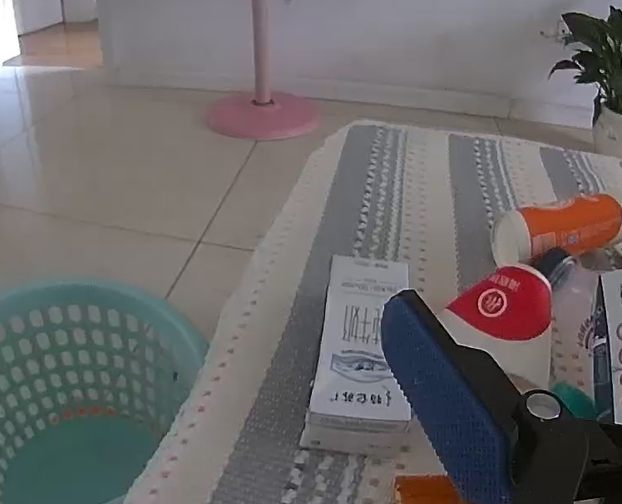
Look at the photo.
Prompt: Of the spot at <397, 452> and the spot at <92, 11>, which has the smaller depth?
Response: The spot at <397, 452>

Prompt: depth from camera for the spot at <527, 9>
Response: About 149 centimetres

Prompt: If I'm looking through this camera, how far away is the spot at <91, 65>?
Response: About 211 centimetres

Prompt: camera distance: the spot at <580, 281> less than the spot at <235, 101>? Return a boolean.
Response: True

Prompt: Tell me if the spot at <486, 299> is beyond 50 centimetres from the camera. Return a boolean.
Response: False

